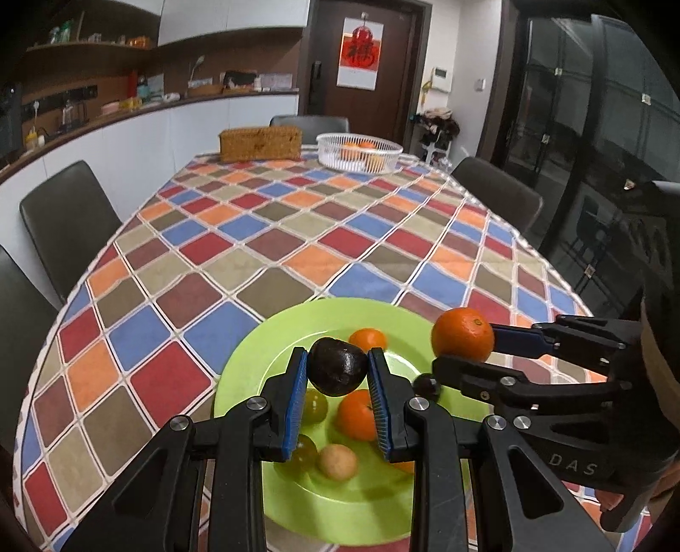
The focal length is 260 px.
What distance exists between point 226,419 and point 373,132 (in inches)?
96.34

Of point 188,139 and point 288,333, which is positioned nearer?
point 288,333

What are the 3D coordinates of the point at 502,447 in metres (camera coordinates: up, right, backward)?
(-0.045, 0.047, -0.053)

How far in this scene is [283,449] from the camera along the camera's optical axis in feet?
0.21

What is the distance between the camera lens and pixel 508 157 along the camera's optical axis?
1366mm

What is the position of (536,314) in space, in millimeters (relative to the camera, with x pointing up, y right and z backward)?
(-38, 301, -311)

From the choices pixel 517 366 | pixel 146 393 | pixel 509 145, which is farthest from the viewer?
pixel 509 145

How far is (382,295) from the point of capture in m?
0.31

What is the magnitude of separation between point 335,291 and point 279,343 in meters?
0.10

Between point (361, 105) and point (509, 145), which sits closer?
point (509, 145)

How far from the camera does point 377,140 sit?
0.78 meters

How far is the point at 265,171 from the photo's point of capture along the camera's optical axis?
2.048 feet

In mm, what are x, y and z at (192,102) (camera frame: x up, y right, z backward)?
(1234, -961, -1205)

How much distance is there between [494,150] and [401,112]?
91.8 cm

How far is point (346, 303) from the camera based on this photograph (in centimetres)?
26.2

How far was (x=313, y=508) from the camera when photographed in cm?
12.4

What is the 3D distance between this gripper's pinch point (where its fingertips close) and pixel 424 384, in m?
0.10

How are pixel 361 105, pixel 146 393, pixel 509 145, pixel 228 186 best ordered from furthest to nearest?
1. pixel 361 105
2. pixel 509 145
3. pixel 228 186
4. pixel 146 393

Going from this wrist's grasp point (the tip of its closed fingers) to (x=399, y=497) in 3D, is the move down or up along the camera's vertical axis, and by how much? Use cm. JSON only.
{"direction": "down", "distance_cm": 10.9}

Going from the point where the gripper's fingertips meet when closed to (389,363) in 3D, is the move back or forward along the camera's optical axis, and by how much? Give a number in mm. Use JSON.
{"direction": "forward", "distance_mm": 100}

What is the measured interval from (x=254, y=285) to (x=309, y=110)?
210.4 cm

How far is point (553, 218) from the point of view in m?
1.05

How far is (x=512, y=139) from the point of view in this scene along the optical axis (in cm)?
127.6

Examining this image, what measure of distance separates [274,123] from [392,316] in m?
1.06

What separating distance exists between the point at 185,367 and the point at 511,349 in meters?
0.26

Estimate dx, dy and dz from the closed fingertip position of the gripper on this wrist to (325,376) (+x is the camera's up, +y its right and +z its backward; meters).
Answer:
(-0.002, -0.005, 0.025)

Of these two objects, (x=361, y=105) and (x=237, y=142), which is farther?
(x=361, y=105)
